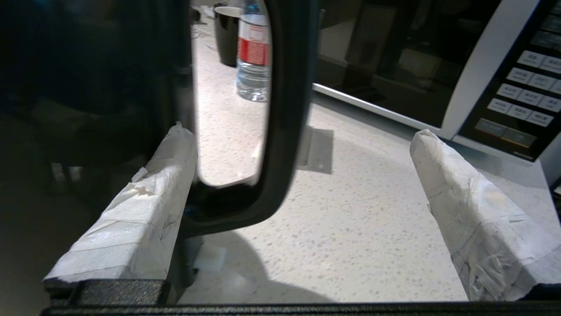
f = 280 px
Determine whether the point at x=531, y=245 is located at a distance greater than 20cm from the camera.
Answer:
nope
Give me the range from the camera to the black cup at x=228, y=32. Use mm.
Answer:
Approximately 559mm.
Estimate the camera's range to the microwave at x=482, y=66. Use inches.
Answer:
The camera is 13in from the microwave at x=482, y=66.
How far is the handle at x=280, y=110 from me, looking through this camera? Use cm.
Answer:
Looks like 12cm.
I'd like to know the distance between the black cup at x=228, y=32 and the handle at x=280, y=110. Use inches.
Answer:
It's about 20in.
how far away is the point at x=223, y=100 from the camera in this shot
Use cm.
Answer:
The camera is 45cm from the point at x=223, y=100.
